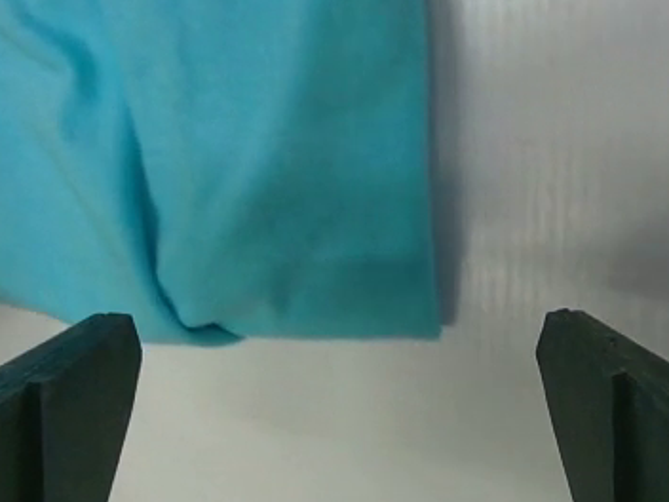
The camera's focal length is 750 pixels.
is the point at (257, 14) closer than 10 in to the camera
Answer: yes
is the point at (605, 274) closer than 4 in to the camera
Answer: no
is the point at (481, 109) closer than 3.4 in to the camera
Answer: no
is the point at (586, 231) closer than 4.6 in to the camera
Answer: no
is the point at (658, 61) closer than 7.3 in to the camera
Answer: yes
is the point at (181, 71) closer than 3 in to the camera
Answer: no
